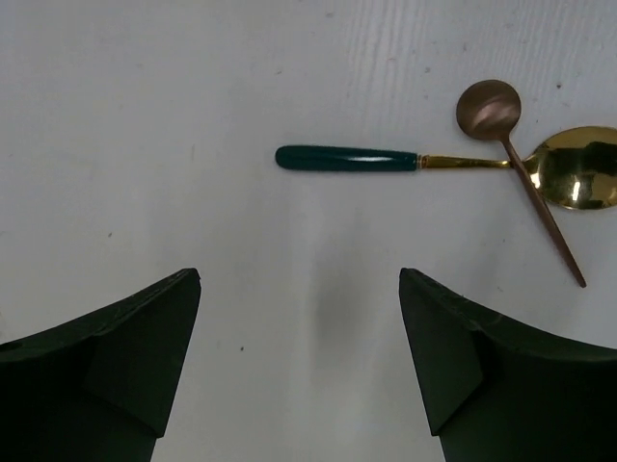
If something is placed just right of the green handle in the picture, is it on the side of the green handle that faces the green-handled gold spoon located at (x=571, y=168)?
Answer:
yes
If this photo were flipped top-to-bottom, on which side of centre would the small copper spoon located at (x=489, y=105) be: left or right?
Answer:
right
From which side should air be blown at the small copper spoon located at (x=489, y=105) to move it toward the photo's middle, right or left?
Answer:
right
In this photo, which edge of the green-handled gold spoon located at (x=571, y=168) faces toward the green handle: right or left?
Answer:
left
